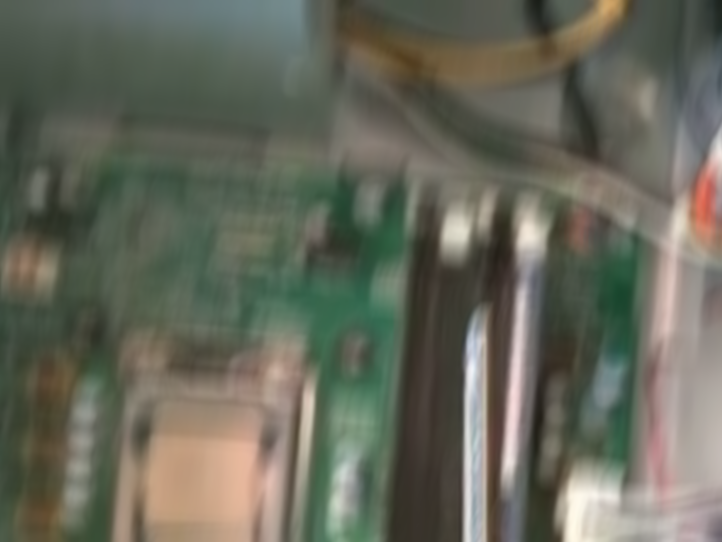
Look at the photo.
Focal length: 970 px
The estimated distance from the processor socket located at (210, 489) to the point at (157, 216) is 3 inches.
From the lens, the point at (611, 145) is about 12 inches away.
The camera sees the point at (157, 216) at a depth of 11 inches.
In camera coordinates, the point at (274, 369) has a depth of 11 inches.
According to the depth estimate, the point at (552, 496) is 10 inches from the camera.
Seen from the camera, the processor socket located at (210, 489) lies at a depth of 10 inches.
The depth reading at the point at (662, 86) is 12 inches.
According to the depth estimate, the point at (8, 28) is 8 inches from the camera.
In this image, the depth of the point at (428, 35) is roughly 12 inches.
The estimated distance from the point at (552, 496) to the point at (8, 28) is 7 inches.
